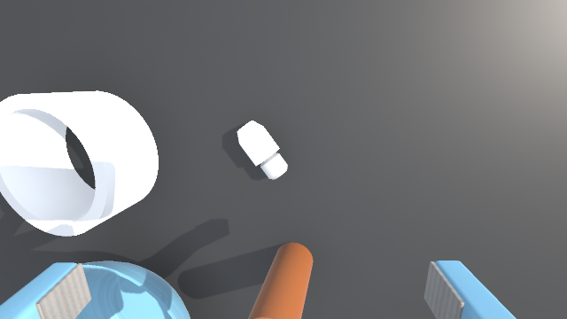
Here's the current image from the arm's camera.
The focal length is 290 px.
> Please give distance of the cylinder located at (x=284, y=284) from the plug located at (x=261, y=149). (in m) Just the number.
0.080
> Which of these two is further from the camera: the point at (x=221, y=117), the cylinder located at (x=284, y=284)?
point at (x=221, y=117)
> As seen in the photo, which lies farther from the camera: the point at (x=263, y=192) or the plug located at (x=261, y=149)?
point at (x=263, y=192)
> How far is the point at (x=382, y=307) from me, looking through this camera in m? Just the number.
0.204
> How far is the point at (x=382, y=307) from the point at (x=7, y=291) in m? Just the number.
0.375
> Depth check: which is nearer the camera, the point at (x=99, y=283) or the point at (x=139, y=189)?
point at (x=139, y=189)
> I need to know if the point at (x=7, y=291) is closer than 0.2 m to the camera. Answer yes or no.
No
